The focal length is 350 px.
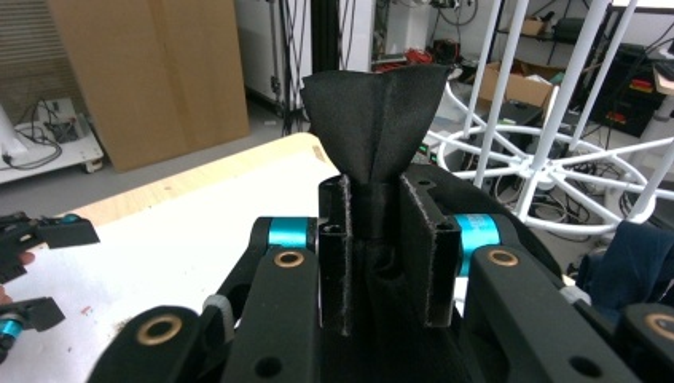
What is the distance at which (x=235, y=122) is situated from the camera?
2.03 m

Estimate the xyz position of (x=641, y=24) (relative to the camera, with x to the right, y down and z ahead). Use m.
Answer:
(1.946, -1.065, 2.199)

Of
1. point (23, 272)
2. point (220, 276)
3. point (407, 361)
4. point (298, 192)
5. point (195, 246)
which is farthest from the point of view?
point (298, 192)

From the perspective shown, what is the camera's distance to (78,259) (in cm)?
39.6

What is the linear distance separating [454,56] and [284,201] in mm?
2888

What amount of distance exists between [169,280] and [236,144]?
5.806 feet

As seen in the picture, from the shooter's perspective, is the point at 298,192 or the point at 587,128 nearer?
the point at 298,192

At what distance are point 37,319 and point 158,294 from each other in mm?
135

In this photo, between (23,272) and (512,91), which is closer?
(23,272)

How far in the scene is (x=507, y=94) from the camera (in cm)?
230.5

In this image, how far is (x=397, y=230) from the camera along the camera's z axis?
0.333 feet

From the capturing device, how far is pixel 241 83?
1948 millimetres

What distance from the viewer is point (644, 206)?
5.86 inches

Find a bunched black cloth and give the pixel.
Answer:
(375,102)

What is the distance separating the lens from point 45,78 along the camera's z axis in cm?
228.3

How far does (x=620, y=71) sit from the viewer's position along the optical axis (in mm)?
2066

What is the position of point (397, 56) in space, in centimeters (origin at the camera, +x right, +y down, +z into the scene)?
(49.9, -110.9, 284.4)

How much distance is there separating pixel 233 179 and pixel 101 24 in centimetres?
138.5
